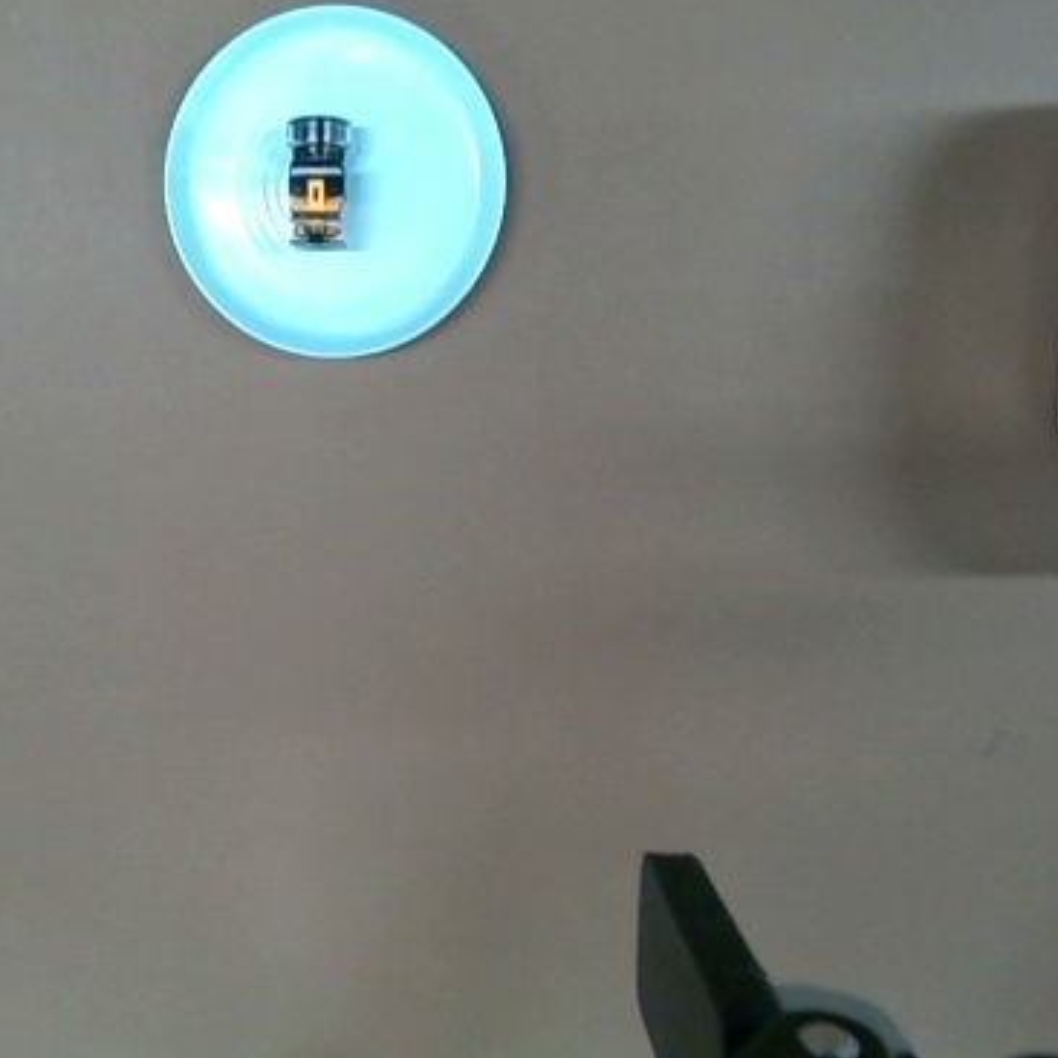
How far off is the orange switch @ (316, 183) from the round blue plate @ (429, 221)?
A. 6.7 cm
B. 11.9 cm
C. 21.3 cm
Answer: A. 6.7 cm
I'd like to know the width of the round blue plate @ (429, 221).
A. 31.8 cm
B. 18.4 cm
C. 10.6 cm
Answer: B. 18.4 cm
